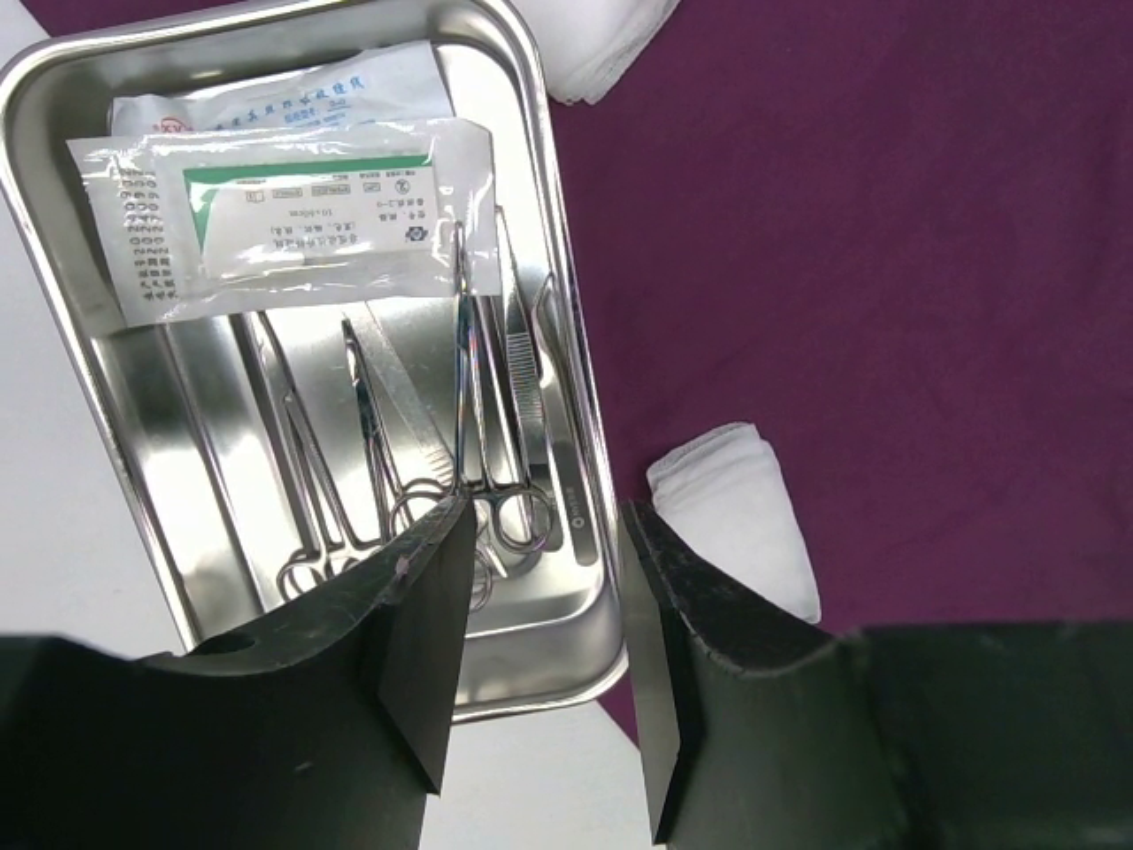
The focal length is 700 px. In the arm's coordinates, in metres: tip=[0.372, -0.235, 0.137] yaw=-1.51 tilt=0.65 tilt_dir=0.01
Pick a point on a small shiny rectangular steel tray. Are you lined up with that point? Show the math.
Small shiny rectangular steel tray: pixel (170, 390)
Spot straight below the gripper: (544, 405)
Offset right in the picture ~ -0.139 m
Offset up in the picture ~ 0.008 m
Picture right, in the arm's axes = (cos(yaw), sin(yaw)) = (cos(-1.51), sin(-1.51)) = (0.061, -0.998)
Picture up, in the arm's axes = (-sin(yaw), cos(yaw)) = (0.998, 0.061)
Move = offset right * picture right + offset up * picture up = -0.139 * (0.061, -0.998) + 0.008 * (0.998, 0.061) = (0.000, 0.139) m
Goal = tip + move = (0.372, -0.235) + (0.000, 0.139) = (0.372, -0.096) m
Length of the move = sqrt(0.000**2 + 0.139**2) = 0.139 m
Lined up (within 0.02 m)? 0.139 >= 0.02, so no
